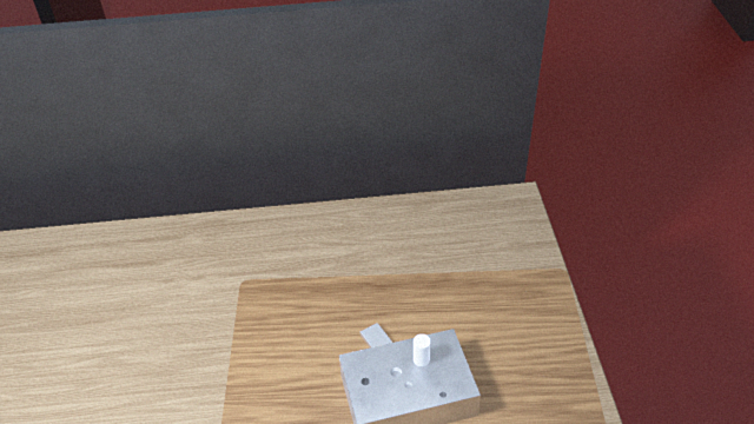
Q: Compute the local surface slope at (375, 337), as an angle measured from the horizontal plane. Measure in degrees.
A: approximately 1°
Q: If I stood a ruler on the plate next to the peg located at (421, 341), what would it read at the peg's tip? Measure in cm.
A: approximately 4.4 cm
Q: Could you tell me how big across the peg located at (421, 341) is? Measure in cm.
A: approximately 2.3 cm
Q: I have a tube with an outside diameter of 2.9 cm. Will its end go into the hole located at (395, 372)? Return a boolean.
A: false
